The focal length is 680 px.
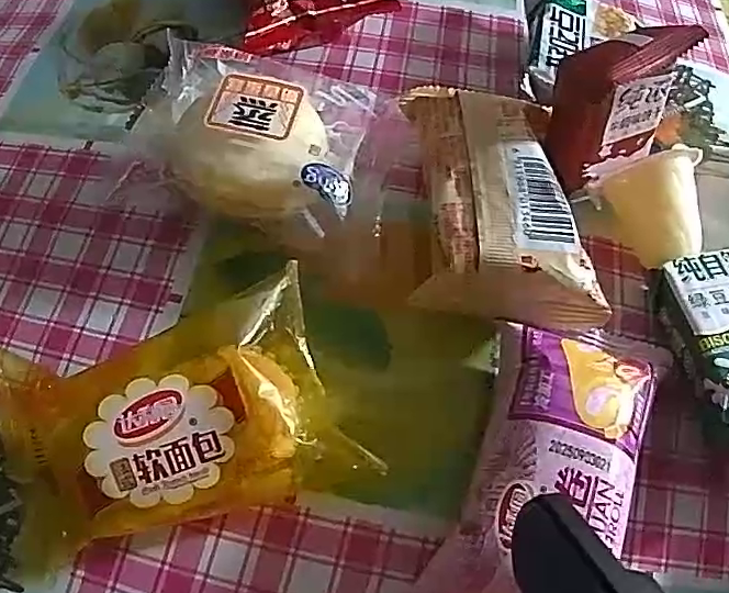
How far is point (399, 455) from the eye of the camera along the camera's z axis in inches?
8.44

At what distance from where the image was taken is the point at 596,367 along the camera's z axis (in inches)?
7.79

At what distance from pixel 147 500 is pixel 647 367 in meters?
0.158

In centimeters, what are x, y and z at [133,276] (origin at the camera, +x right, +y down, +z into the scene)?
(-8.6, -0.8, 24.2)

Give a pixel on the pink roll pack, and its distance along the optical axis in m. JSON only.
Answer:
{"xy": [568, 463], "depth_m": 0.177}

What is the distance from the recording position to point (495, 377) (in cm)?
22.8

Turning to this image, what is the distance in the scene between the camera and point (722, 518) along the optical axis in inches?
8.10

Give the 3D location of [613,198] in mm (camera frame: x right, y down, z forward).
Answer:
(94, -36, 239)

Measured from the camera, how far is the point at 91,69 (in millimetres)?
297

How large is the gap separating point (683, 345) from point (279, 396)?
13.7 centimetres

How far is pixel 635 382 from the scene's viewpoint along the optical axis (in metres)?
0.197

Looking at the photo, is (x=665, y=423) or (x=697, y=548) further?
(x=665, y=423)

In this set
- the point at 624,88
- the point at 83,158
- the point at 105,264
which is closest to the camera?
the point at 624,88

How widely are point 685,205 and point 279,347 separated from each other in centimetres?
15.7

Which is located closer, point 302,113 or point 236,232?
point 302,113

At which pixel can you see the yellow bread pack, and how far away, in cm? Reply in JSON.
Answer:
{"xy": [172, 442], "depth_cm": 17.3}

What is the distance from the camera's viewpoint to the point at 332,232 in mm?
227

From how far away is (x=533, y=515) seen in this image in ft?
0.347

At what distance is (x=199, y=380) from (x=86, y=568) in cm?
7.7
